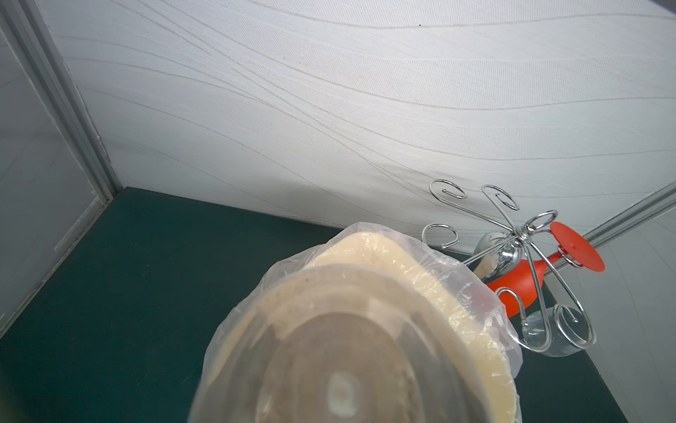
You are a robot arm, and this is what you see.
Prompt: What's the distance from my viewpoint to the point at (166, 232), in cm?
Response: 48.4 centimetres.

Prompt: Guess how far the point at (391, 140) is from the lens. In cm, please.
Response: 44.7 centimetres.

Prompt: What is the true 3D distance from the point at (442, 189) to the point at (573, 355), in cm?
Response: 49.0 centimetres.

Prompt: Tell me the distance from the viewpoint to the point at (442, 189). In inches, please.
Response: 20.9 inches.

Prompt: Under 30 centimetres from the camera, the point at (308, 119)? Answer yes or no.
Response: No.

